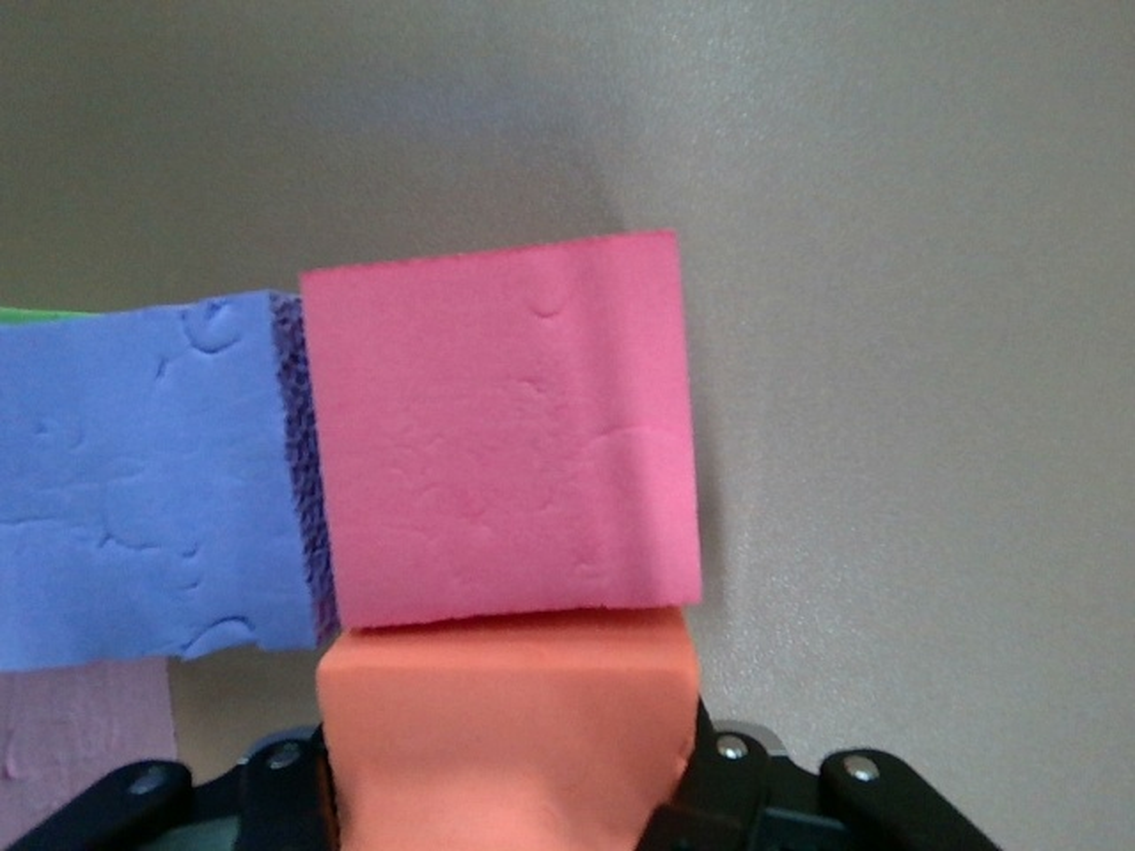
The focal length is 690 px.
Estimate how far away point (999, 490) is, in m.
0.165
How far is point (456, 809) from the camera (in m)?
0.111
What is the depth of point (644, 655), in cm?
10.8
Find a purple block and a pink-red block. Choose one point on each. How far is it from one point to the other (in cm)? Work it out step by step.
Purple block: pixel (142, 477), depth ≈ 11.9 cm
Pink-red block: pixel (506, 435), depth ≈ 10.9 cm
Difference in the image plane ≈ 6.5 cm
Depth difference = 11.9 − 10.9 = 1.0 cm
Distance = √(difference in the image plane² + depth difference²) = √(6.5² + 1.0²) = 6.6 cm
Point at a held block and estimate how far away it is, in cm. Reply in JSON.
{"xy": [506, 736], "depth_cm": 10.8}
